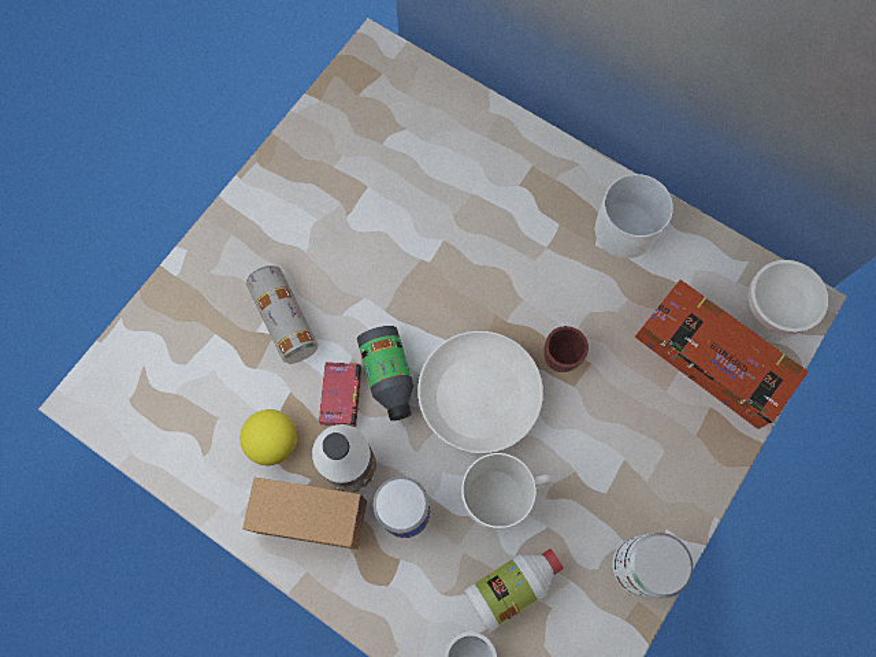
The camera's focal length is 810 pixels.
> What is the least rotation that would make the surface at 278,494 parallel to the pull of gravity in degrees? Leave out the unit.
90
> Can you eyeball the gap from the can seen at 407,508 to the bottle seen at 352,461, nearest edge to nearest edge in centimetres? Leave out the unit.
2.8
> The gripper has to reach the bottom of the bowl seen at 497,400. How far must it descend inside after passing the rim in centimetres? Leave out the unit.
3.6
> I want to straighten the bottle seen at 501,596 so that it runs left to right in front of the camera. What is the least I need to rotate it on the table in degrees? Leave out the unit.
31
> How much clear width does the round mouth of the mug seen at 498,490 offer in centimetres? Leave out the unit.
8.6
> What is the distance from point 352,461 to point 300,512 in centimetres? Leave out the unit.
10.0
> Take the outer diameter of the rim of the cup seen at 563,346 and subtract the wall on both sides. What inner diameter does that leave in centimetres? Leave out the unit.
4.9
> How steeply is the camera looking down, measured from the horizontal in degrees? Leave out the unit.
73
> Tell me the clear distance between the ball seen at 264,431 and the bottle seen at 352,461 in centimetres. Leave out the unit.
4.0
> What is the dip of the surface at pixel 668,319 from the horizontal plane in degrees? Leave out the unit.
0
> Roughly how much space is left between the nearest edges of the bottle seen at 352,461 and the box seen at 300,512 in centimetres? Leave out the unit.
0.8
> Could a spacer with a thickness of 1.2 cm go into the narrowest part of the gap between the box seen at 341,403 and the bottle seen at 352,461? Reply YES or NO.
YES
